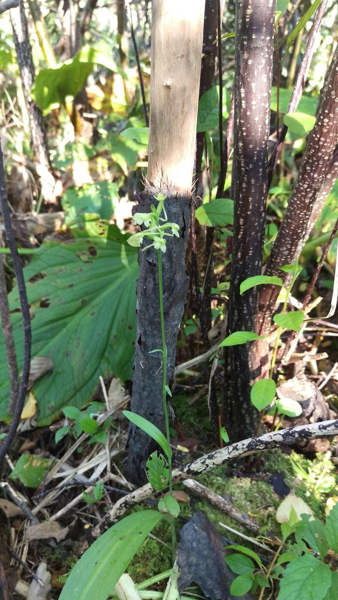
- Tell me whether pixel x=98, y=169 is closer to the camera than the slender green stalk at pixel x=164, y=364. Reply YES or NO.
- NO.
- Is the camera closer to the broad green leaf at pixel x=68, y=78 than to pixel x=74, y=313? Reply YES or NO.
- NO.
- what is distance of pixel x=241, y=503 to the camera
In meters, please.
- 0.407 m.
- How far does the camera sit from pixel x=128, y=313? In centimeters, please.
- 56.7 cm.
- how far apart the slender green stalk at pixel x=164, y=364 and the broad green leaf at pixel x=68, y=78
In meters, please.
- 0.646 m.
